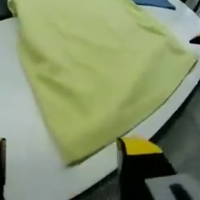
Between the garment seen at (97, 50) and pixel (31, 89), the nearer to the camera turns out to be pixel (31, 89).
Between pixel (6, 95) and pixel (47, 37), the nearer to the camera turns out to be pixel (6, 95).
Between pixel (89, 125) and pixel (2, 119), the nearer to the camera turns out to be pixel (2, 119).
Between pixel (35, 105) and pixel (20, 149), the nearer to the camera turns out to be pixel (20, 149).
The distance from pixel (35, 105) to the garment seen at (97, 50) is 12.9 cm.
The estimated distance from pixel (2, 119) to pixel (6, 95) is 2.9 cm.
The Euclidean distance from pixel (47, 37) to pixel (20, 149) measures 15.6 cm.
